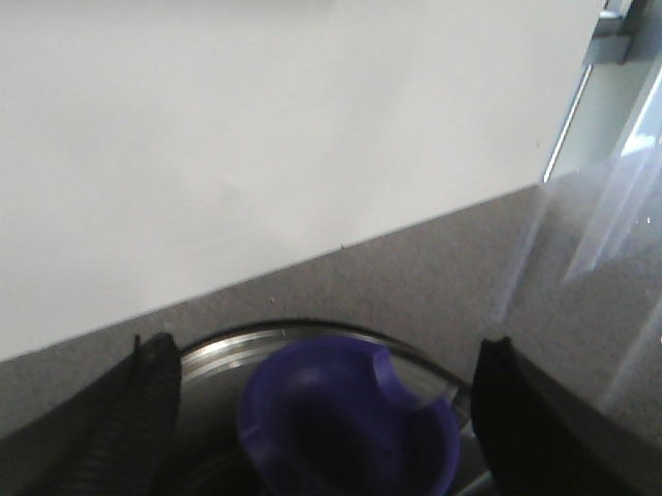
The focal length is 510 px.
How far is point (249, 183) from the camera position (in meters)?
0.420

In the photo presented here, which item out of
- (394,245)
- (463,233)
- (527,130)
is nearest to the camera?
(394,245)

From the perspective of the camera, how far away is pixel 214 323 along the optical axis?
0.422 meters

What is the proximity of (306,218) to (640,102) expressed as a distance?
123.2 centimetres

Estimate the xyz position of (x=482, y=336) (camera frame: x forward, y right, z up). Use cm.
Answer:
(45.4, 13.4, -9.7)

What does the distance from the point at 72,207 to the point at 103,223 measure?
25mm

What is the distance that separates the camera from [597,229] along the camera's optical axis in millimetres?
635

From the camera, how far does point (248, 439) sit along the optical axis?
0.457 ft

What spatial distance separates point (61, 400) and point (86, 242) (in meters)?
0.108

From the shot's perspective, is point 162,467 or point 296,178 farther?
point 296,178

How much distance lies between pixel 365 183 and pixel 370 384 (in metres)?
0.359

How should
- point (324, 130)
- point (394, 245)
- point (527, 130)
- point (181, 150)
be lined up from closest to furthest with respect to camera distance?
point (181, 150), point (324, 130), point (394, 245), point (527, 130)

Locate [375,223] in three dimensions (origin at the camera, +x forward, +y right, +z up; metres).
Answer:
(0.546, 0.048, 0.004)

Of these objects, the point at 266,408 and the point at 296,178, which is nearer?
the point at 266,408

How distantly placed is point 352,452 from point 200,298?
323mm

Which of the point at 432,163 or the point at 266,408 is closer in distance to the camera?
the point at 266,408

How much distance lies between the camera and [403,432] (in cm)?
14.9

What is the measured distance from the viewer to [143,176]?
1.187 ft

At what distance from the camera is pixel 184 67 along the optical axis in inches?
13.47

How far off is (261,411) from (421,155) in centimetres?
42.5

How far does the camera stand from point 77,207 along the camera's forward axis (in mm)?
346

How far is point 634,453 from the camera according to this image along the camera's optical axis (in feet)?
0.231

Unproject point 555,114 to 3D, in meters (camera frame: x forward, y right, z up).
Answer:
(0.651, 0.284, 0.143)
